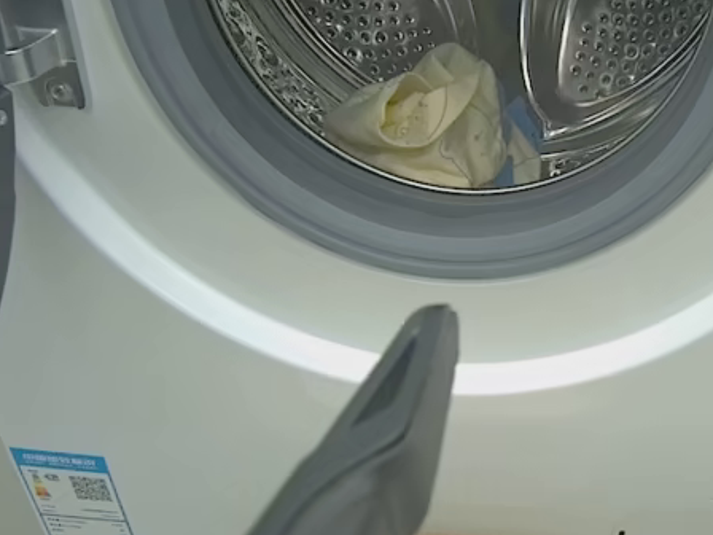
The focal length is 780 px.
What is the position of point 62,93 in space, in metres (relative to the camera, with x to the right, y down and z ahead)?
(-0.145, -0.090, 0.457)

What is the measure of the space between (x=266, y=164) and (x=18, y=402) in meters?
0.251

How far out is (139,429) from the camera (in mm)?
584

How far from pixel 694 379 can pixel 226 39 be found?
0.337m

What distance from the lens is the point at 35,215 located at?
0.491 meters

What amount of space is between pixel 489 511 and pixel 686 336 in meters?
0.208

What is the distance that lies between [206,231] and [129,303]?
0.064 meters

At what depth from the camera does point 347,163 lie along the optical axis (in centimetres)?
50.2

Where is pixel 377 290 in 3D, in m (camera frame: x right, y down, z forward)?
(0.015, 0.014, 0.499)

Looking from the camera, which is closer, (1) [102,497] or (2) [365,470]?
(2) [365,470]

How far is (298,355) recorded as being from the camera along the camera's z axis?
1.710 feet

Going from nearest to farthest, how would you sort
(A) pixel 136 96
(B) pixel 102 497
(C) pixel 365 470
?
(C) pixel 365 470, (A) pixel 136 96, (B) pixel 102 497

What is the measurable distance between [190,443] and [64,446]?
0.087 metres

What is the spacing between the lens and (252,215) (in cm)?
48.4

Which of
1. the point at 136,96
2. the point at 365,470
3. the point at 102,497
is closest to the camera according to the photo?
the point at 365,470

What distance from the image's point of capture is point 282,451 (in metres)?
0.568

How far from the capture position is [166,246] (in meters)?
0.508

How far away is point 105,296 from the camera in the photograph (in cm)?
51.9

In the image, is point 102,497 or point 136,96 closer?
point 136,96

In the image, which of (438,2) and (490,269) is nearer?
(490,269)

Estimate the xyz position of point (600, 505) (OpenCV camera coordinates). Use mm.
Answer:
(169, 171, 543)

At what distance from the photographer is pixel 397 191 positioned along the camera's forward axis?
50.3 cm

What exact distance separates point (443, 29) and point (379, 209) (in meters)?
0.261
